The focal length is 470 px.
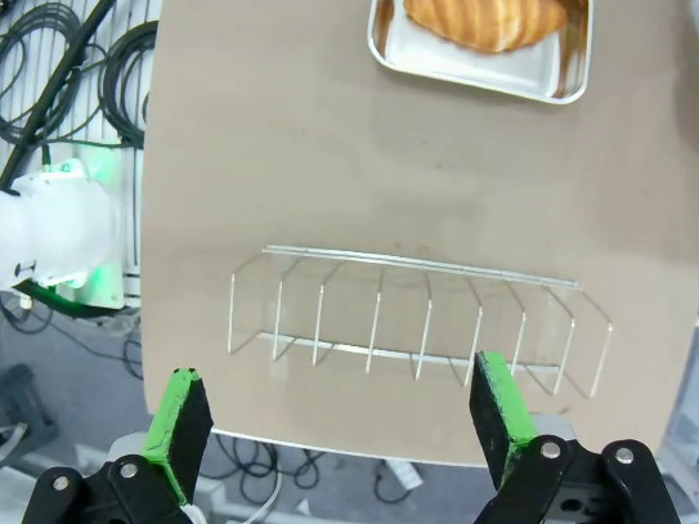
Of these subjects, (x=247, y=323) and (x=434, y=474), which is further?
(x=434, y=474)

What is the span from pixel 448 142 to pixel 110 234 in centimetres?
46.3

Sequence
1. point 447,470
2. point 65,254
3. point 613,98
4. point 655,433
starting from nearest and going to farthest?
point 613,98, point 655,433, point 65,254, point 447,470

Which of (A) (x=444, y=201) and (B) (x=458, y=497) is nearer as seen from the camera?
(A) (x=444, y=201)

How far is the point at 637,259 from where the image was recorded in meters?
0.400

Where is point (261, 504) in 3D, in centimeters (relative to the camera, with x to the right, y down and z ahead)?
(-31.3, 86.2, 150.2)

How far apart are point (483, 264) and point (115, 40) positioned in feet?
1.883

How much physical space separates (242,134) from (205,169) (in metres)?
0.050

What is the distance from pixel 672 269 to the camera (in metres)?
0.396

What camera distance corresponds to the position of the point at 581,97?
1.257ft

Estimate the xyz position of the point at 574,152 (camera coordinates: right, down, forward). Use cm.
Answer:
(20.8, -10.2, 39.2)

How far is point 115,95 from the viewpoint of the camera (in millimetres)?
567

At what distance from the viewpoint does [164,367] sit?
1.543 feet

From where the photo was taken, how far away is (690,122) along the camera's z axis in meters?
0.371

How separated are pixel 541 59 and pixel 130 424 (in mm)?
1667

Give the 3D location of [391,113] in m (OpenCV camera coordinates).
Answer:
(0.038, -0.133, 0.406)

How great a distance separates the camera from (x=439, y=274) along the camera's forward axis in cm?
42.3

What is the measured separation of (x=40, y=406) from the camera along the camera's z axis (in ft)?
5.053

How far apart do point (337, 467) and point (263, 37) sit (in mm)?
1372

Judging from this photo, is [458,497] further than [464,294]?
Yes

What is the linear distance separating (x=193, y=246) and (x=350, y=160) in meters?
0.174

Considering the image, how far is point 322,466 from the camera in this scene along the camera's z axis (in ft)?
4.769

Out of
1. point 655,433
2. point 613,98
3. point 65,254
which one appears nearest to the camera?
point 613,98
